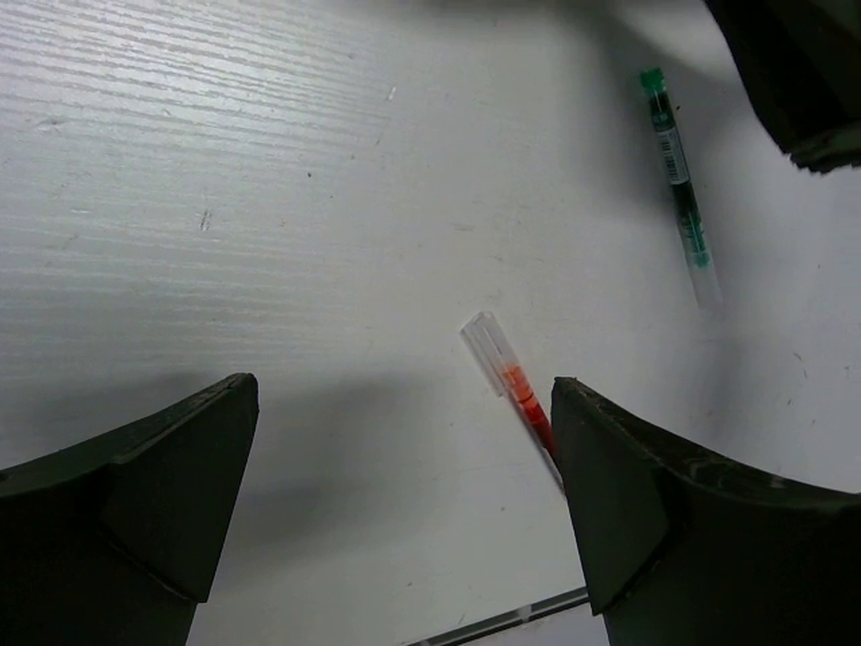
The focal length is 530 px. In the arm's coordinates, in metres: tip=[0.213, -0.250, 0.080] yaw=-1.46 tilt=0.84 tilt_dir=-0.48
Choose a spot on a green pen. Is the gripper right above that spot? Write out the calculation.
Green pen: pixel (676, 175)
Going straight down, the gripper lands at: (318, 339)
Error right in the picture ≈ 0.193 m
Error up in the picture ≈ 0.067 m
Picture right, in the arm's axes = (cos(yaw), sin(yaw)) = (cos(-1.46), sin(-1.46)) = (0.111, -0.994)
Picture up, in the arm's axes = (-sin(yaw), cos(yaw)) = (0.994, 0.111)
Move = error right * picture right + error up * picture up = 0.193 * (0.111, -0.994) + 0.067 * (0.994, 0.111) = (0.088, -0.184) m
Target = tip + move = (0.213, -0.250) + (0.088, -0.184) = (0.301, -0.434) m
Distance to move = sqrt(0.088^2 + (-0.184)^2) = 0.204 m
Lined up (within 0.02 m)? 0.204 >= 0.02, so no
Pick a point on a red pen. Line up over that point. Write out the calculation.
Red pen: pixel (517, 403)
Going straight down, the gripper lands at: (318, 339)
Error right in the picture ≈ 0.100 m
Error up in the picture ≈ -0.044 m
Picture right, in the arm's axes = (cos(yaw), sin(yaw)) = (cos(-1.46), sin(-1.46)) = (0.111, -0.994)
Picture up, in the arm's axes = (-sin(yaw), cos(yaw)) = (0.994, 0.111)
Move = error right * picture right + error up * picture up = 0.100 * (0.111, -0.994) + (-0.044) * (0.994, 0.111) = (-0.033, -0.104) m
Target = tip + move = (0.213, -0.250) + (-0.033, -0.104) = (0.180, -0.354) m
Distance to move = sqrt((-0.033)^2 + (-0.104)^2) = 0.109 m
Lined up already (within 0.02 m)? 0.109 >= 0.02, so no
